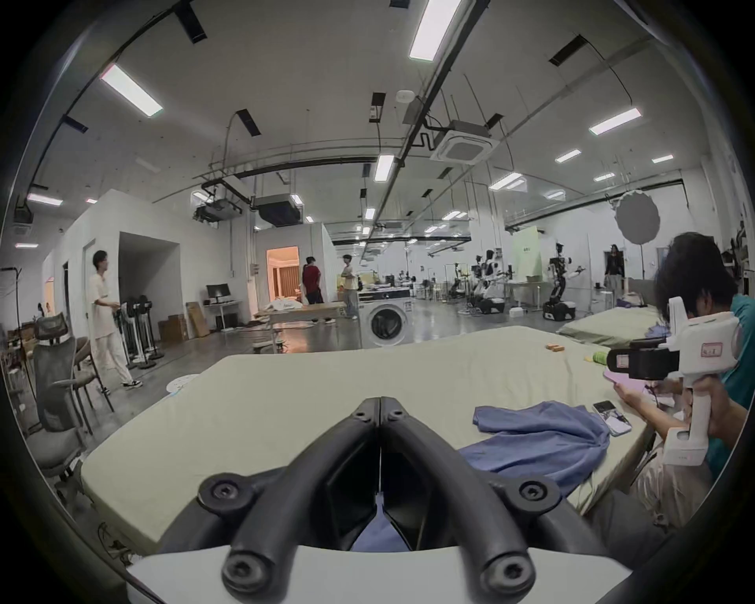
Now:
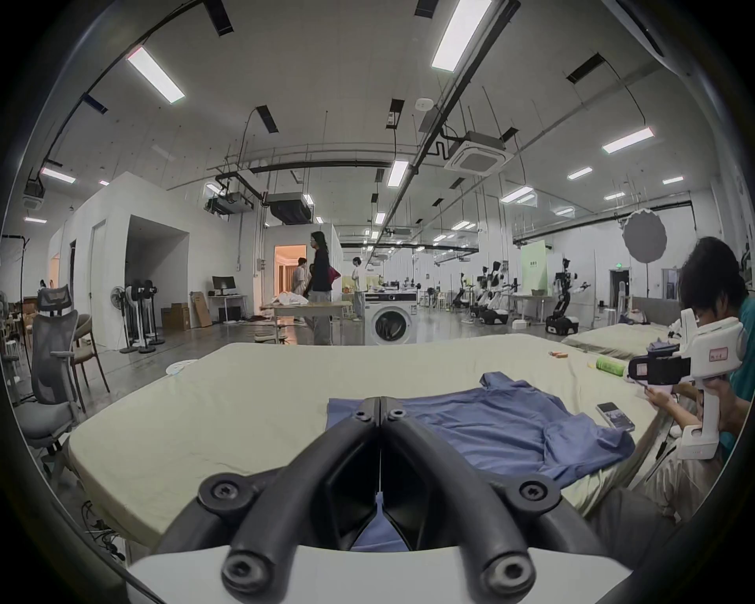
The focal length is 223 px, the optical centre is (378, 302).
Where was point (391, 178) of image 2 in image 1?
[378, 173]
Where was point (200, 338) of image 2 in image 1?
[199, 348]
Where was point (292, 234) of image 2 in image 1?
[283, 236]
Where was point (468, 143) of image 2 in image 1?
[452, 133]
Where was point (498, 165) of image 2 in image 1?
[485, 153]
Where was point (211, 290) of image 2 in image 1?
[206, 299]
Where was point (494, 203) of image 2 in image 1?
[483, 190]
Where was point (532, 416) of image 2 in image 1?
[528, 415]
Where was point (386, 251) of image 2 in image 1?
[379, 245]
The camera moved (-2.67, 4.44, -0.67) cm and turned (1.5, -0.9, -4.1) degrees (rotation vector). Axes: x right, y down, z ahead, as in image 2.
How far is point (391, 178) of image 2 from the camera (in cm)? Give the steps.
In image 1: (378, 173)
Lens distortion: too large to triangulate
Depth by eye ≈ 468.0 cm
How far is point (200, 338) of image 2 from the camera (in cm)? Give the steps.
In image 1: (199, 348)
Lens distortion: too large to triangulate
Depth by eye ≈ 343.1 cm
